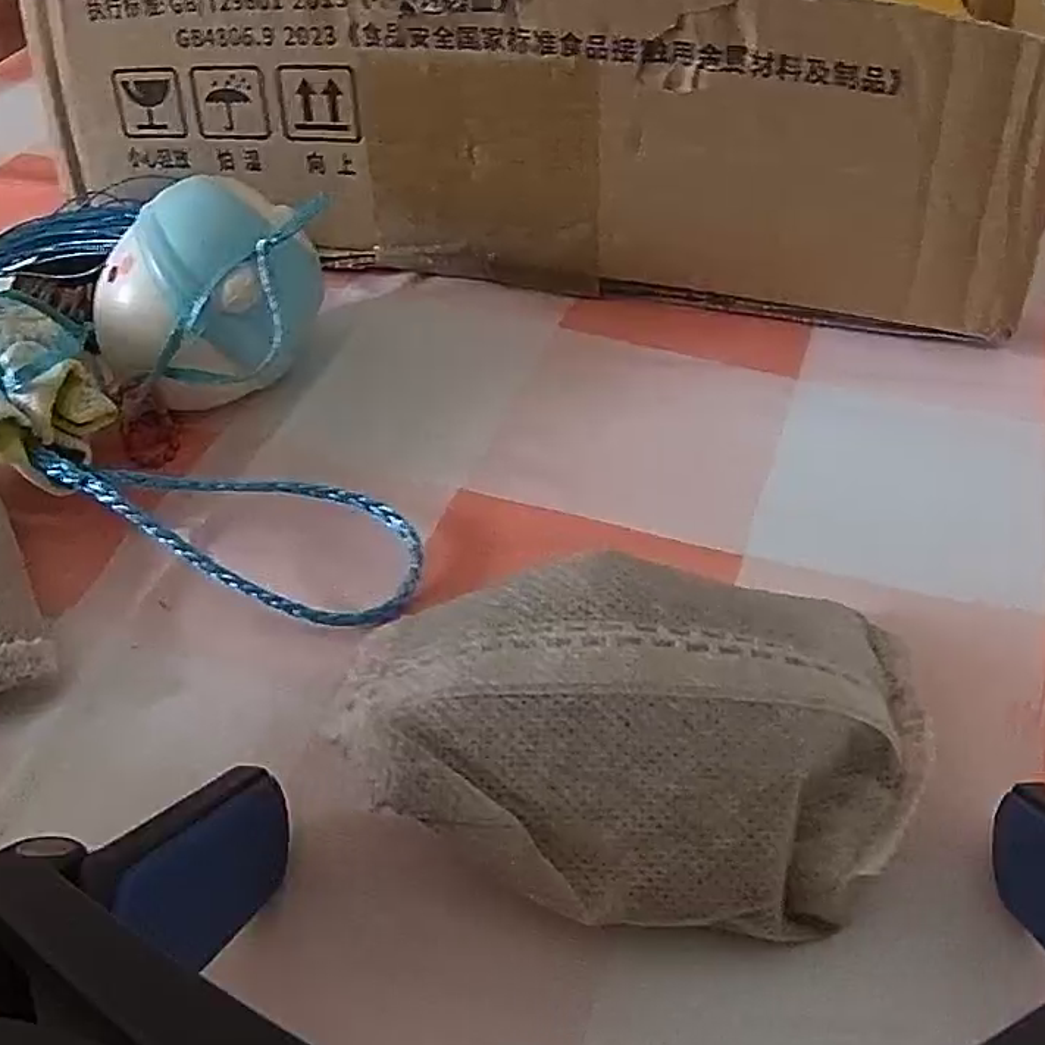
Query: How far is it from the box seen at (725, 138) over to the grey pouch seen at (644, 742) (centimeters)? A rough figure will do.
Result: 14cm
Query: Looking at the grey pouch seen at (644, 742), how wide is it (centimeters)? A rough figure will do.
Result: 5cm
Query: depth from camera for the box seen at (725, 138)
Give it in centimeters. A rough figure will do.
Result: 22cm
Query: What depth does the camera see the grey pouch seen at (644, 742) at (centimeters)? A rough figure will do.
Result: 14cm
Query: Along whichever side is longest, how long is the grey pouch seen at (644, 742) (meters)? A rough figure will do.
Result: 0.08m
